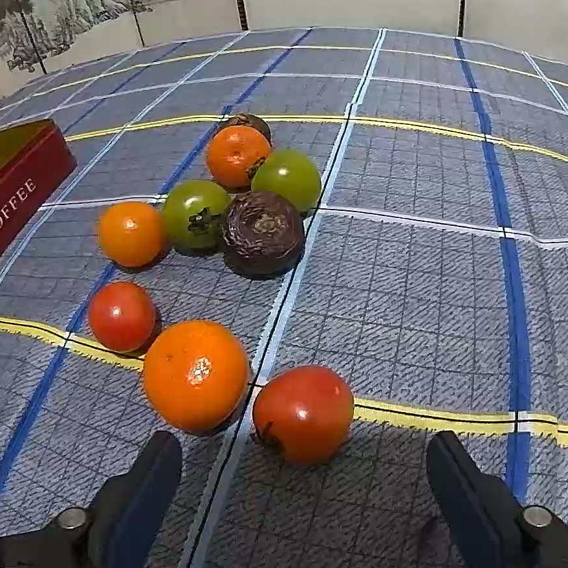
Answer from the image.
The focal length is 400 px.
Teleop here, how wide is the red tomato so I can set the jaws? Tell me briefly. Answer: Around 3.1 centimetres, I'd say.
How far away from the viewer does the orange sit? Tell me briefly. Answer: Looks like 12.5 centimetres.
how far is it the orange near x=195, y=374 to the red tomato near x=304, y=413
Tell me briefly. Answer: Around 3.8 centimetres, point to point.
